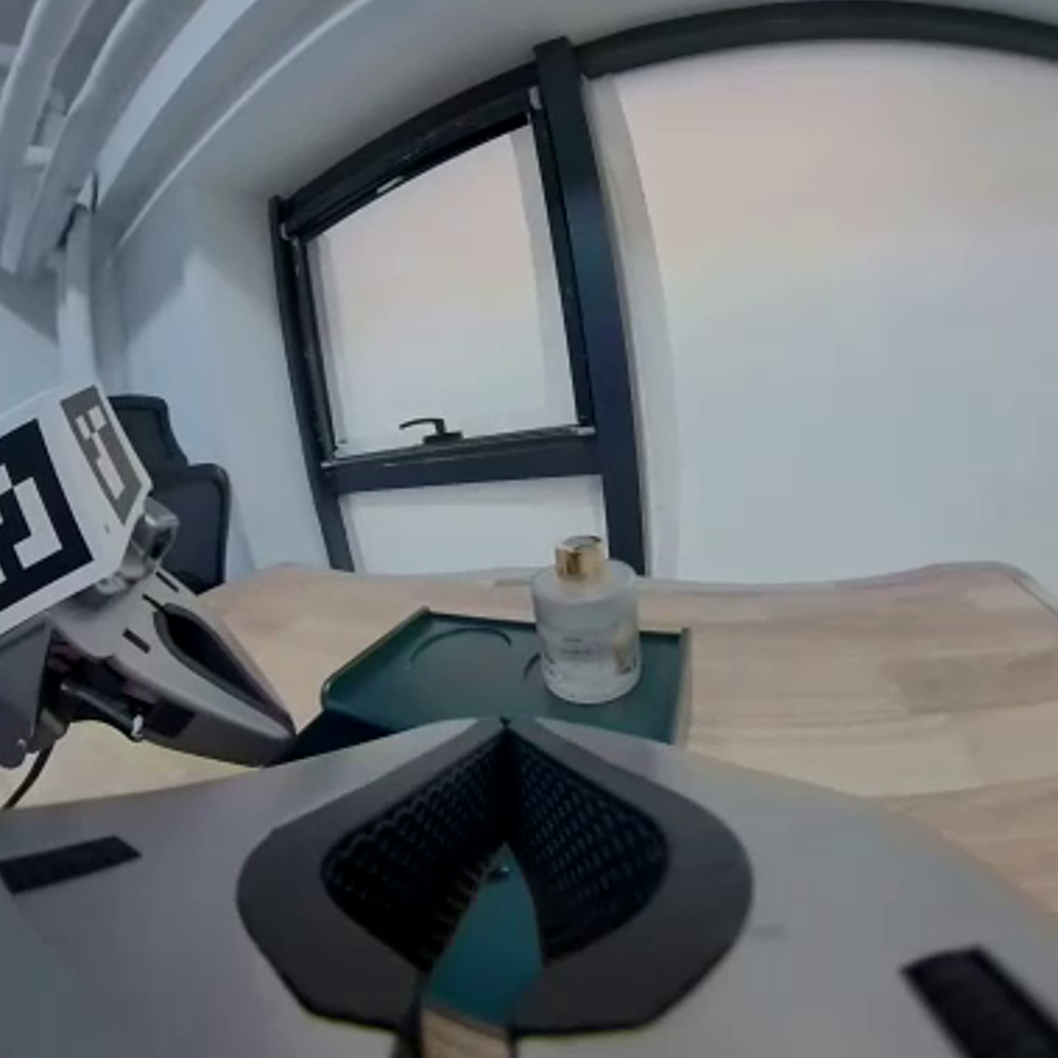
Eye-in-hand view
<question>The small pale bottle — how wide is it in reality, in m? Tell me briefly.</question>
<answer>Something like 0.06 m.</answer>
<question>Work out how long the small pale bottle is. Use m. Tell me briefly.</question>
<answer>Roughly 0.10 m.</answer>
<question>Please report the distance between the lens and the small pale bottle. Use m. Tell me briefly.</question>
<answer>0.23 m, roughly.</answer>
